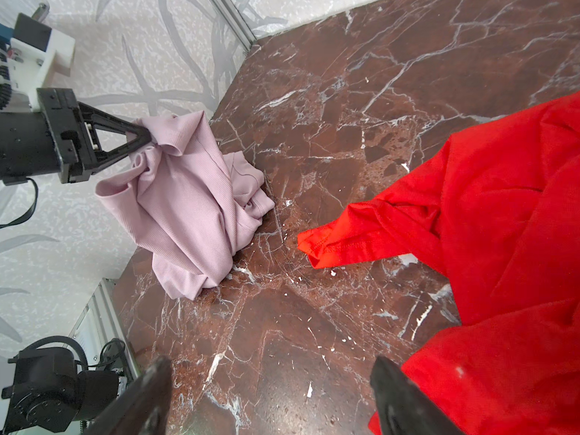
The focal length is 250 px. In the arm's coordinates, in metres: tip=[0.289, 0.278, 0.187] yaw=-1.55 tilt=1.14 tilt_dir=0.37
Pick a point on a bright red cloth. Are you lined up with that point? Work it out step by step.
Bright red cloth: at (519, 231)
Where the gripper would land if lowered straight down: (388, 379)
Offset right in the picture ≈ 0.120 m
Offset up in the picture ≈ 0.086 m
Picture right, in the arm's axes = (cos(yaw), sin(yaw)) = (cos(-1.55), sin(-1.55)) = (0.021, -1.000)
Picture up, in the arm's axes = (-sin(yaw), cos(yaw)) = (1.000, 0.021)
Move = offset right × picture right + offset up × picture up = 0.120 × (0.021, -1.000) + 0.086 × (1.000, 0.021) = (0.089, -0.118) m
Goal = tip + move = (0.289, 0.278) + (0.089, -0.118) = (0.378, 0.160) m
Length of the move = √(0.089² + (-0.118)²) = 0.148 m
Lined up (within 0.02 m)? 0.148 ≥ 0.02, so no
